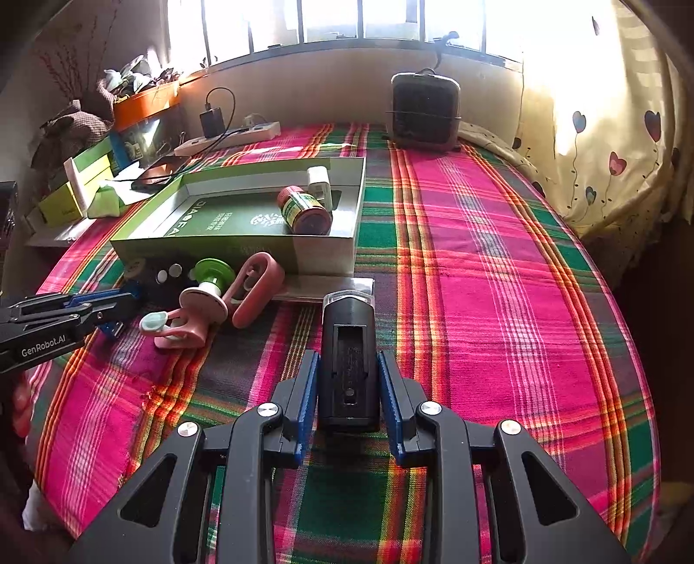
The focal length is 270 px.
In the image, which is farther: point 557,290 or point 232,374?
point 557,290

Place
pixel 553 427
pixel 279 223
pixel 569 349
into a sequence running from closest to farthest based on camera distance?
1. pixel 553 427
2. pixel 569 349
3. pixel 279 223

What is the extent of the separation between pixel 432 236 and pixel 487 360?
118 millimetres

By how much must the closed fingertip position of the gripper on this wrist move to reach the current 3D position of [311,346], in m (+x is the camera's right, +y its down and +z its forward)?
(-0.021, -0.004, 0.022)

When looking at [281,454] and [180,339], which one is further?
[180,339]

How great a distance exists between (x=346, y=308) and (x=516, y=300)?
13.0 centimetres

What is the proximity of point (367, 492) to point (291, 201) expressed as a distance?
0.203 m

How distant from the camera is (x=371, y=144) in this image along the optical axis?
0.404m

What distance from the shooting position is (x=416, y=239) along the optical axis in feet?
0.704

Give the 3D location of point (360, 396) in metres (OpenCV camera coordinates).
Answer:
(0.006, 0.043, 0.102)

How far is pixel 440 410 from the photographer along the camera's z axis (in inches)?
2.99

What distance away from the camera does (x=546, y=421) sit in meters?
0.105

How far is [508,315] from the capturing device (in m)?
0.158

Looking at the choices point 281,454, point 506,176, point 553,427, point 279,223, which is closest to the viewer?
point 281,454

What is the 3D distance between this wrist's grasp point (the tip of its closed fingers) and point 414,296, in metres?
0.070

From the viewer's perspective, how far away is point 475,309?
0.163 metres

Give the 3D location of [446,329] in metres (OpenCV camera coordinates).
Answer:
(0.062, 0.023, 0.154)

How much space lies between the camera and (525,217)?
0.244 m

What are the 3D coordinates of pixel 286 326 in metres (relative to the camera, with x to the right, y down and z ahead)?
(-0.036, 0.022, 0.161)

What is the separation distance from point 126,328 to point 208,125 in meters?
0.515

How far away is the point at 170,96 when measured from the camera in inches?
18.30

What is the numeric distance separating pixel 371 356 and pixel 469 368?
0.065 meters

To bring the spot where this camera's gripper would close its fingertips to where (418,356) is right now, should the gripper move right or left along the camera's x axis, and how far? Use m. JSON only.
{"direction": "right", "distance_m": 0.040}

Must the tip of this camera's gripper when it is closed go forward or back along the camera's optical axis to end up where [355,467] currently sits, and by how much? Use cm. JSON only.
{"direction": "back", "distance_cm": 2.5}

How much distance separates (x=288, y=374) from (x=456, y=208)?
227mm

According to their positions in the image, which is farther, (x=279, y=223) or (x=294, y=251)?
(x=279, y=223)

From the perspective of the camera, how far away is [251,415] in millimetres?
74
